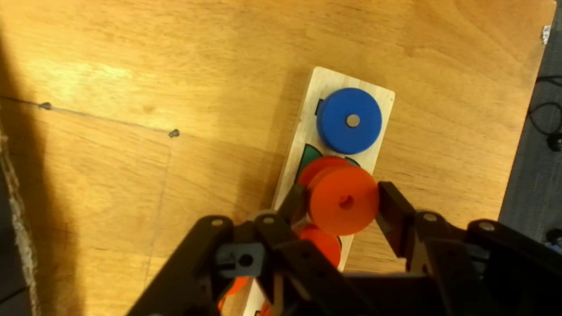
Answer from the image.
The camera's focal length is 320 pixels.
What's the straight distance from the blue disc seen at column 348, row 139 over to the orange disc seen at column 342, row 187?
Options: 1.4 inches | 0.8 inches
1.4 inches
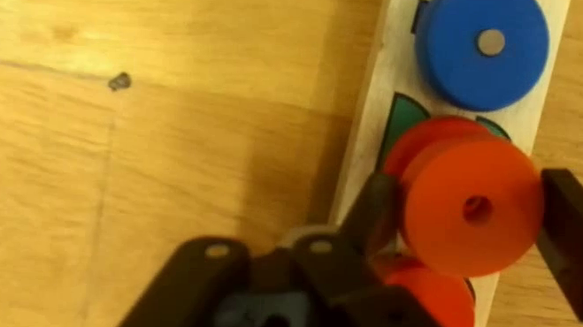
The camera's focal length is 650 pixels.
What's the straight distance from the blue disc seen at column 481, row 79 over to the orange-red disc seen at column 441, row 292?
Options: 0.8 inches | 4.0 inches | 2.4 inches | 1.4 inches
2.4 inches
